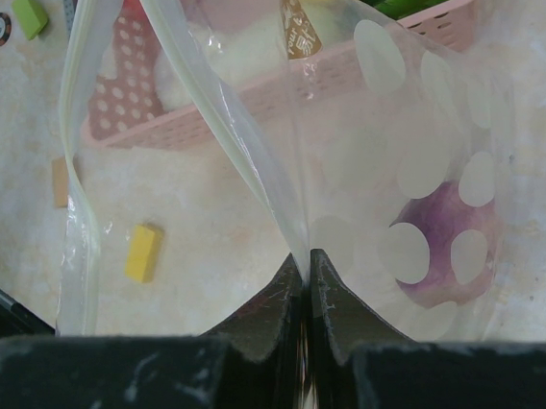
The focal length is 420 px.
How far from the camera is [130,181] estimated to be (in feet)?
1.38

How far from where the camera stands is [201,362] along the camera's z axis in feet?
0.11

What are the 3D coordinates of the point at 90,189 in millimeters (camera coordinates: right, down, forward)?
(-184, -15, 446)

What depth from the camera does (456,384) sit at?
31 millimetres

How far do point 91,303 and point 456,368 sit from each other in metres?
0.46

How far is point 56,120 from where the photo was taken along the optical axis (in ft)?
1.56

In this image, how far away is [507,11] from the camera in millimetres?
260

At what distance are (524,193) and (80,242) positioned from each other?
41.0 cm

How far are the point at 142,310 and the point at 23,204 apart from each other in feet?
0.69

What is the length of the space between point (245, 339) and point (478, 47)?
27.6 centimetres

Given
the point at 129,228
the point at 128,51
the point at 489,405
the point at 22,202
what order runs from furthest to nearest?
1. the point at 22,202
2. the point at 129,228
3. the point at 128,51
4. the point at 489,405

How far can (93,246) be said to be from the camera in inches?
17.30

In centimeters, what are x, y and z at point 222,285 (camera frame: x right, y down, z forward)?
(-4.2, 7.0, 36.5)

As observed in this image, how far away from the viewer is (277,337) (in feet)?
0.24

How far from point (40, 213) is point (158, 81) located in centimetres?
22.1

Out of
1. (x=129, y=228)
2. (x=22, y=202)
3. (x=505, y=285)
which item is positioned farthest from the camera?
(x=22, y=202)

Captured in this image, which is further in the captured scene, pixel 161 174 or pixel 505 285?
pixel 161 174

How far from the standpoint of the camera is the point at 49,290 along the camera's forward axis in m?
0.47

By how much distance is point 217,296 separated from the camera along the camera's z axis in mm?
367

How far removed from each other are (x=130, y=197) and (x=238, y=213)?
0.413 ft

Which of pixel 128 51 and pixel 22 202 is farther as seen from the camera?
pixel 22 202

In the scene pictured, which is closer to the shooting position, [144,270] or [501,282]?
[501,282]

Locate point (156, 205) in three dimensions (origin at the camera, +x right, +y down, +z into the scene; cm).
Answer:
(-10.8, 0.1, 40.4)
